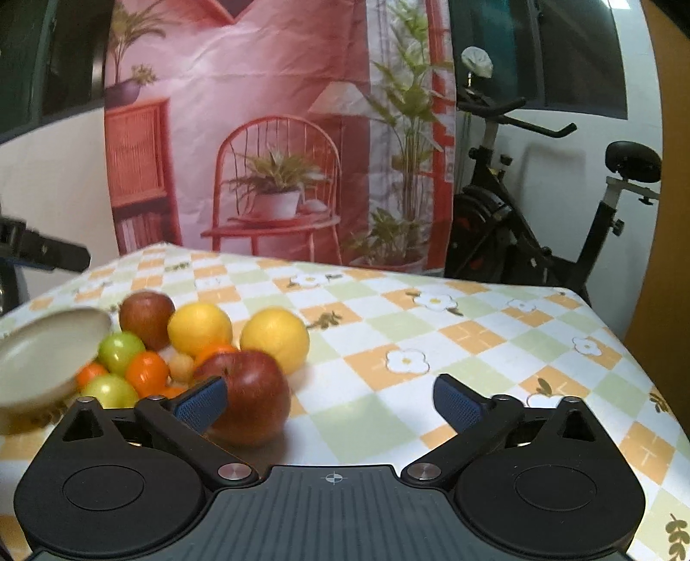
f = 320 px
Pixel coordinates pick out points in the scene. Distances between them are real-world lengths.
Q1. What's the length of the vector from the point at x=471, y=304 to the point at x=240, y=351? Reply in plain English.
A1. Estimated: 309 mm.

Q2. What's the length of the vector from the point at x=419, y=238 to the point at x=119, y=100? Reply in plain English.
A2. Estimated: 1190 mm.

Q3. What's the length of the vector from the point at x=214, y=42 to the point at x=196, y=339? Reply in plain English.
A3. Estimated: 947 mm.

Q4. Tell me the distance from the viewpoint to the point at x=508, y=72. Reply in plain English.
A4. Roughly 1236 mm from the viewpoint.

